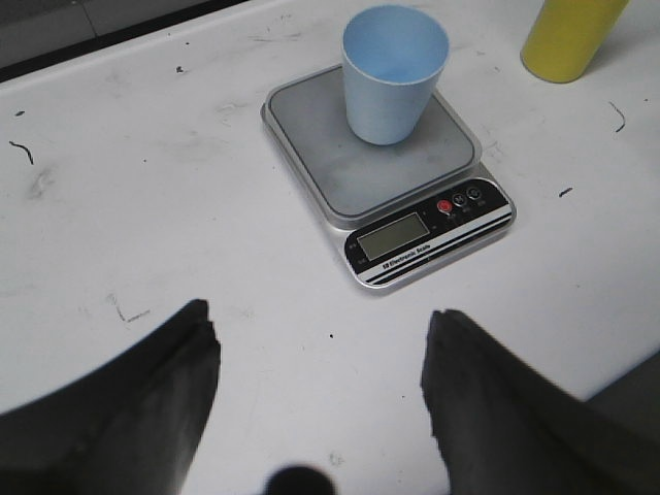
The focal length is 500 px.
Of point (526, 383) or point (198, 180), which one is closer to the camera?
point (526, 383)

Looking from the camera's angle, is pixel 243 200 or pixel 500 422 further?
pixel 243 200

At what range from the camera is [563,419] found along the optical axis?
0.074 m

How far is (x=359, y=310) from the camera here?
0.384 metres

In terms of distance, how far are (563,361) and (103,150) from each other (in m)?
0.411

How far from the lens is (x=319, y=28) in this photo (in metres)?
0.527

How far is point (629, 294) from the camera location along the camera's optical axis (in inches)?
15.69

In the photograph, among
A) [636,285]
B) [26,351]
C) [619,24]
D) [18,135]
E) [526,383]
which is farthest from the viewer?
[619,24]

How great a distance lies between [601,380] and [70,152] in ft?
1.517

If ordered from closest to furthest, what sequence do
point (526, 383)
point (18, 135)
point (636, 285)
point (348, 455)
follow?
point (526, 383) → point (348, 455) → point (636, 285) → point (18, 135)

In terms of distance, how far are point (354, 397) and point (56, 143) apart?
1.096ft

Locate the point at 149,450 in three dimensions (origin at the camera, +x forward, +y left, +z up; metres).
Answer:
(0.083, 0.029, -0.037)

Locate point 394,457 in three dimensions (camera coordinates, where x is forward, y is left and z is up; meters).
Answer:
(0.337, -0.042, -0.154)

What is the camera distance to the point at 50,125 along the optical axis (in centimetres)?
45.7

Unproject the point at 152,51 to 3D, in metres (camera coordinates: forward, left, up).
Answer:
(0.504, 0.177, 0.172)

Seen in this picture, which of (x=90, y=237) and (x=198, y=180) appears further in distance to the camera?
(x=198, y=180)

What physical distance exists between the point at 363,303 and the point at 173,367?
302 millimetres

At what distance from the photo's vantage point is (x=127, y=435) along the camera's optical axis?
75 mm

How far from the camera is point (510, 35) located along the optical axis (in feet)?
1.749

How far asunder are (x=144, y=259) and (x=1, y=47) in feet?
0.820

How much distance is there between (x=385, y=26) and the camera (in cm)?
37.4

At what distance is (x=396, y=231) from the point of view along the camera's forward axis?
0.393 m

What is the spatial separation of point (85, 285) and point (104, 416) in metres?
0.353
